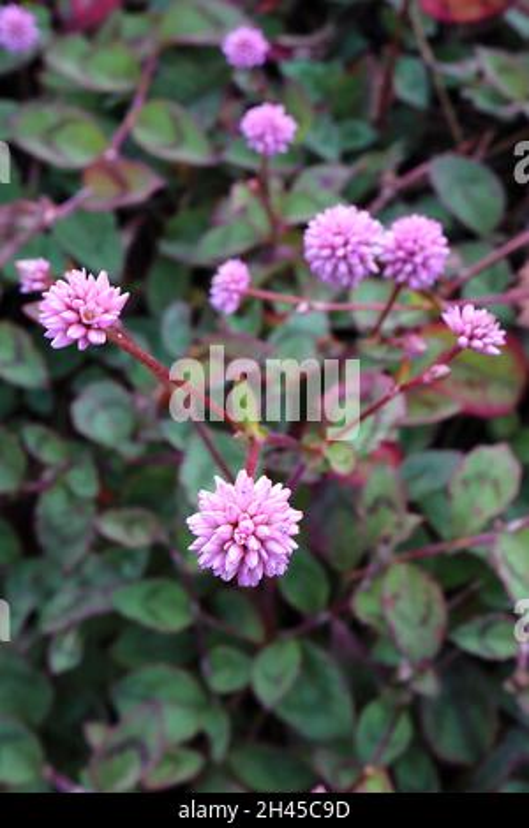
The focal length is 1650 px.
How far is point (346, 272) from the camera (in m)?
0.181
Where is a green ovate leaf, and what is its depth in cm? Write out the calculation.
Pixel: (413, 612)
Edges: (401, 564), (425, 659)
Apparent size = √((425 - 401)² + (659 - 564)²) = 98 px
Actual size ≈ 1.1 cm
Distance from the camera = focal length · actual size / apparent size = 1650 · 1.1 / 98 = 18.5 cm
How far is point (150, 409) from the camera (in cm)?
21.0
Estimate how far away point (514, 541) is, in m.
0.191
